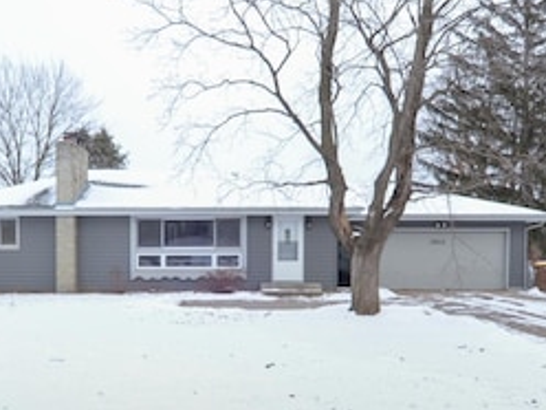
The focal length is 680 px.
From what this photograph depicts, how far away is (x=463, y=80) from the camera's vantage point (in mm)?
13960

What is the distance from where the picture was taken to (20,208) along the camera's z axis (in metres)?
19.7

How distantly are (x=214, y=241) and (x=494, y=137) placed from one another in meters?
8.71

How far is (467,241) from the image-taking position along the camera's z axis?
73.7 feet

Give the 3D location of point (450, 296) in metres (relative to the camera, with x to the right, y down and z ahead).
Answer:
(4.87, 2.61, 19.27)

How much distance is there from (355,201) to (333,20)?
816 centimetres

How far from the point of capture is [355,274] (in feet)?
43.5

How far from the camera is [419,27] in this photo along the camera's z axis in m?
13.0

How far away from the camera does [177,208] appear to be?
65.3ft

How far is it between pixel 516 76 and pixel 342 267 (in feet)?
35.0

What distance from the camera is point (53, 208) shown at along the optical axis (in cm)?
1978

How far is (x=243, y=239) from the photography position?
20.6 meters

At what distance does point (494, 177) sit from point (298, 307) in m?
4.78

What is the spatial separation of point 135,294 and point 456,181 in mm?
9225

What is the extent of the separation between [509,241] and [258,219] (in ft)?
27.0

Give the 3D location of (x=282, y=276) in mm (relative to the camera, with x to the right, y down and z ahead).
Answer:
(246, 2209, 20462)

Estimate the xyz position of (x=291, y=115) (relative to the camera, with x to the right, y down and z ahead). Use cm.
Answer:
(31, -168, 1359)

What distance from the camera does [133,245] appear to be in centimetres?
2038
